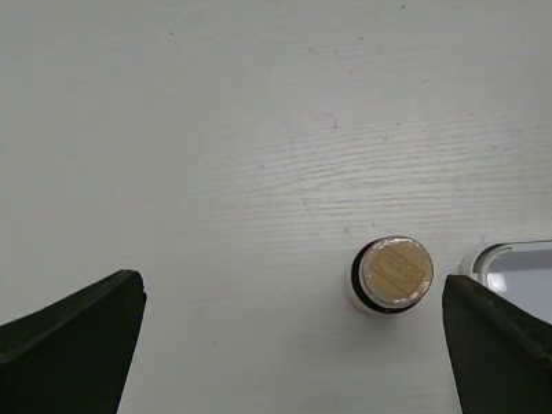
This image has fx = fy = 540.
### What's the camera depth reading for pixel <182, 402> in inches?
It's about 14.2 in away.

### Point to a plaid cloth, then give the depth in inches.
No plaid cloth in view, so I can't say.

